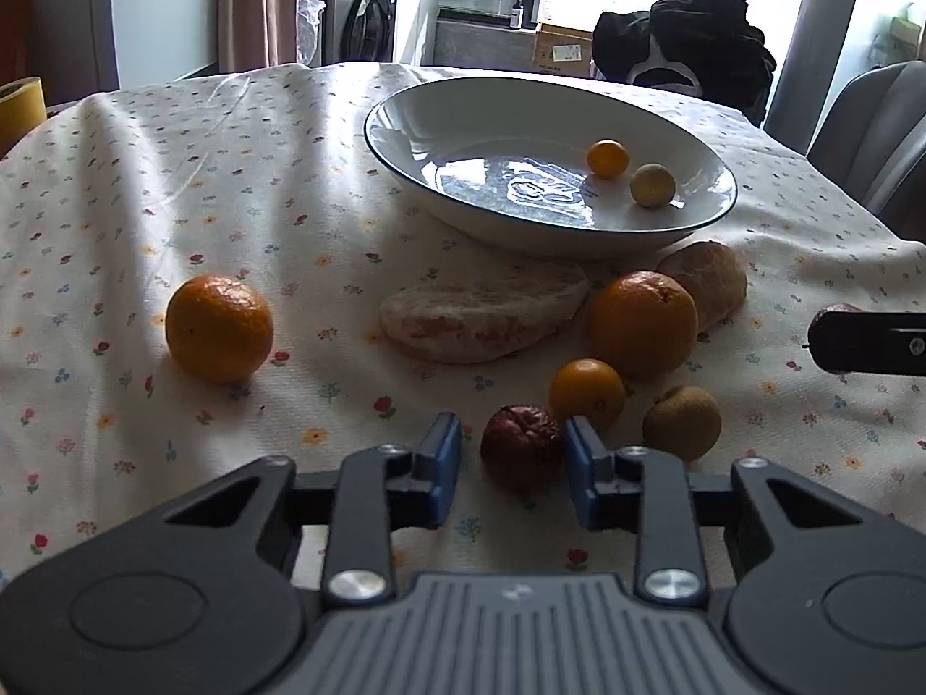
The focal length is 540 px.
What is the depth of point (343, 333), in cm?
19.6
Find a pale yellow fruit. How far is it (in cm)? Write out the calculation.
Location: (652, 185)
Edge pixels: (652, 163), (652, 209)
Size in the image = 209 − 163 = 46 px
True size ≈ 2.6 cm
Distance = focal length × true size ÷ size in the image = 540 × 2.6 ÷ 46 = 30.5 cm
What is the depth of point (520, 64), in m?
2.59
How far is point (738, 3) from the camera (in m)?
1.08
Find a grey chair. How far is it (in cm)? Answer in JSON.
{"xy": [897, 135], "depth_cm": 90.7}
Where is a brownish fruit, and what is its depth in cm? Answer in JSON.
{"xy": [681, 420], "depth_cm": 16.4}
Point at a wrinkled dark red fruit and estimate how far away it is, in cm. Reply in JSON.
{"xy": [521, 450], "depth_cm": 15.2}
